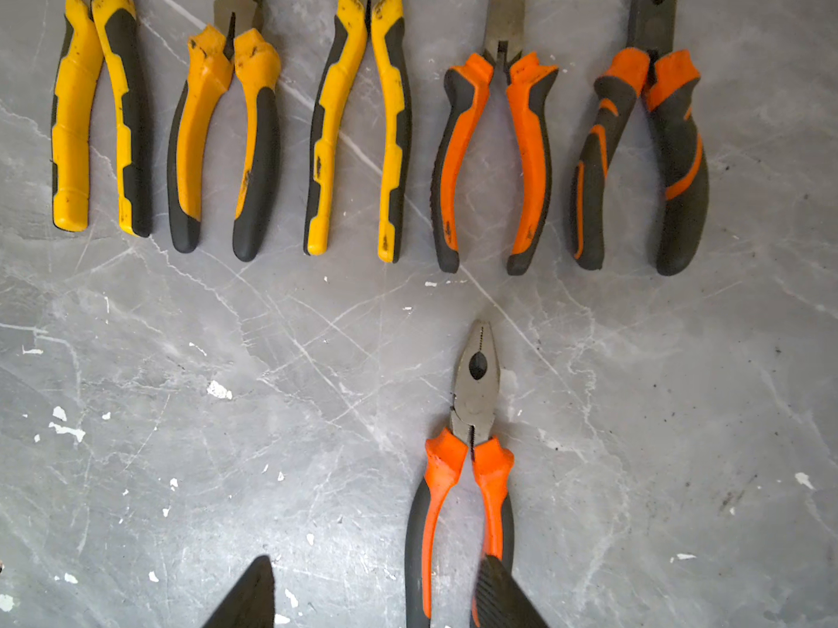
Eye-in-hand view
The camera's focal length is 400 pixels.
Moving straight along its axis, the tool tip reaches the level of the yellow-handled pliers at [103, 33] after 0.193 m.
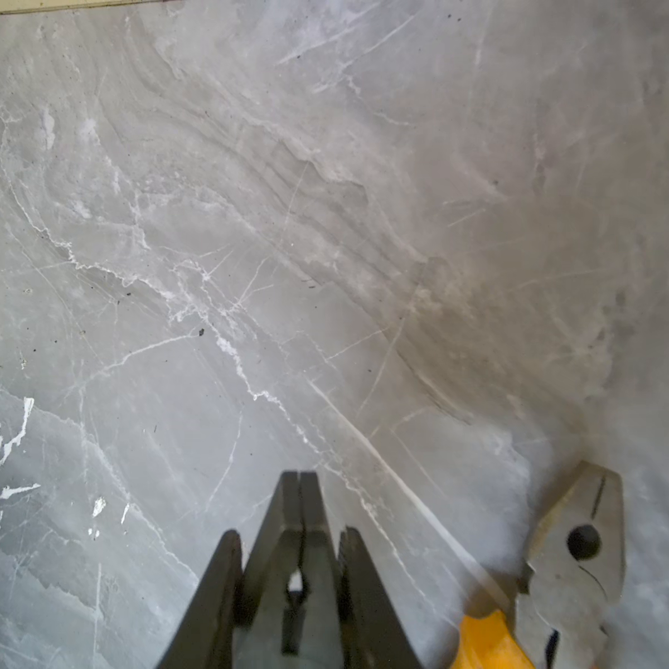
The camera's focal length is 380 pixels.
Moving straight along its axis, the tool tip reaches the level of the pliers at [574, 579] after 0.010 m.
